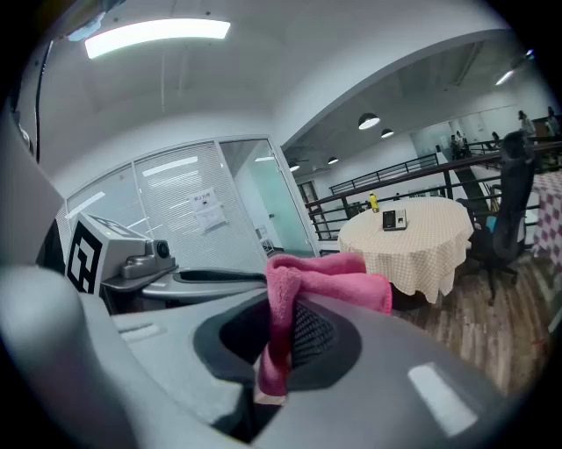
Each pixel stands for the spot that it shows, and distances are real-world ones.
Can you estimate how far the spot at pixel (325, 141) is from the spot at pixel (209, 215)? ~6.412 m.
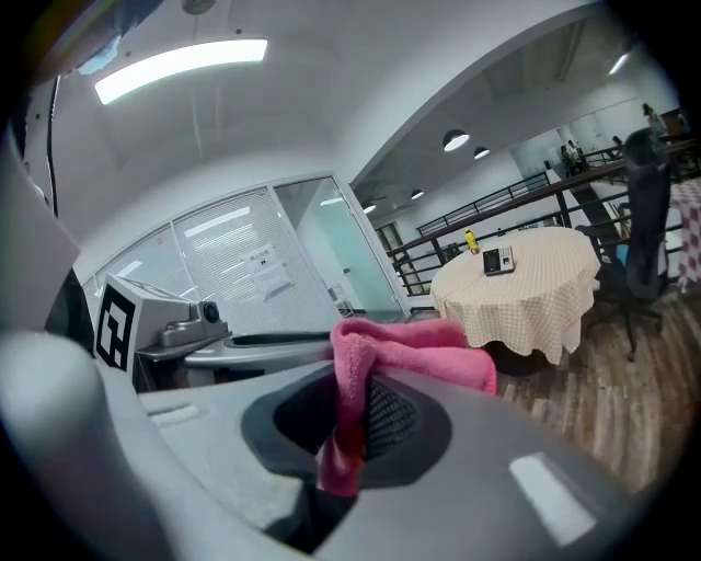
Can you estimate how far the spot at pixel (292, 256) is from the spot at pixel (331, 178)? ~1.418 m.
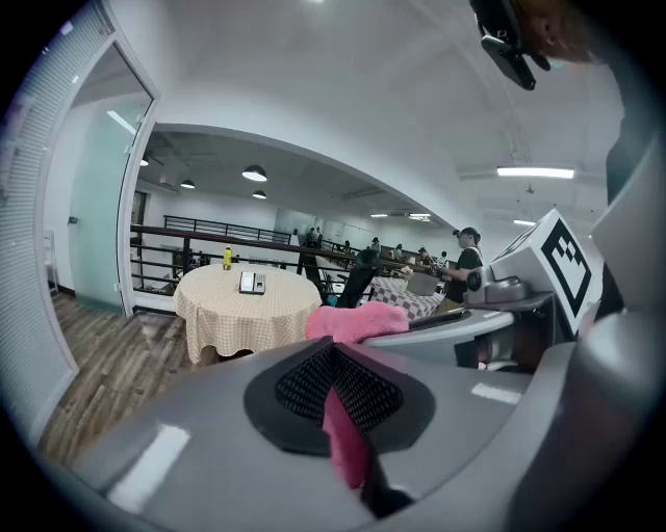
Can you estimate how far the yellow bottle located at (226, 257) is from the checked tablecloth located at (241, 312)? ~0.730 m.
